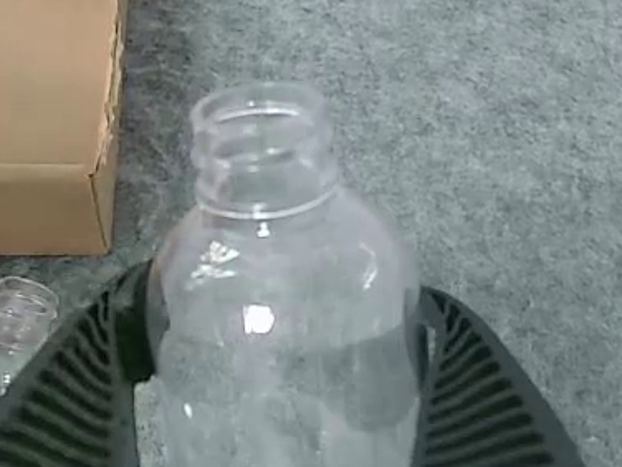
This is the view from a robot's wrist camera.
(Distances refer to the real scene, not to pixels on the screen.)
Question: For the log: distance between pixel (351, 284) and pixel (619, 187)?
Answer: Roughly 19.6 centimeters.

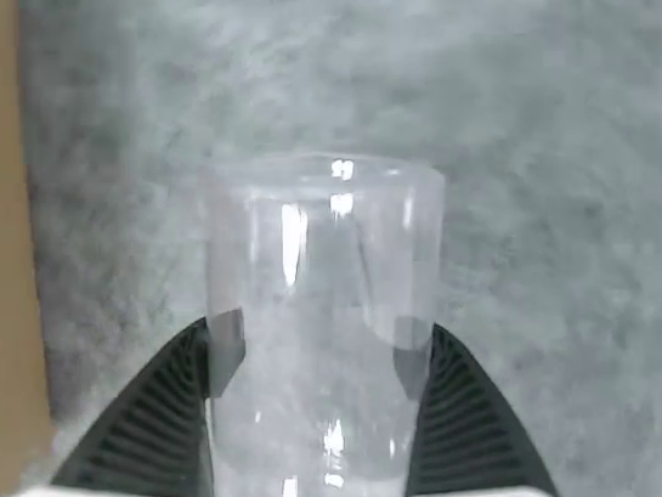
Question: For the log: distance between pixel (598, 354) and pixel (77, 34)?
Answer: Roughly 17.7 centimeters.

